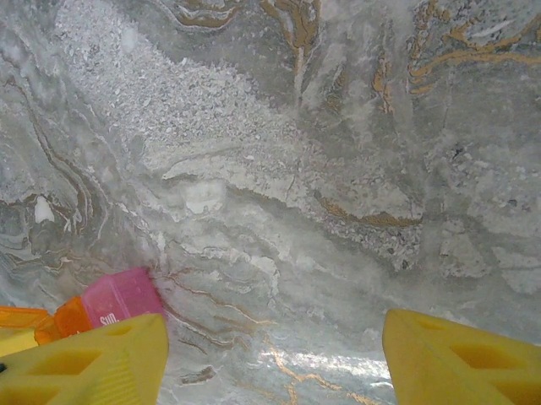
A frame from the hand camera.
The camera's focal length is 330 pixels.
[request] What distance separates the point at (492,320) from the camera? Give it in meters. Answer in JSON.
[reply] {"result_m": 0.108}
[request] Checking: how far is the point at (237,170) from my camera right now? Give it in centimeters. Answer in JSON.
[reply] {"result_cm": 14.7}
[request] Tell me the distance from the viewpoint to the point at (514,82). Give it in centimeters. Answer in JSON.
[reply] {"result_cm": 10.0}
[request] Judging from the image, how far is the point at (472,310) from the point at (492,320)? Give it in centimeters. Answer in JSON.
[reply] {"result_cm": 0.6}
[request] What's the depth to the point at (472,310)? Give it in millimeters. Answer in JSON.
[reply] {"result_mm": 110}
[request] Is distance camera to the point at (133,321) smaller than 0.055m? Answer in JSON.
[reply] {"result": false}
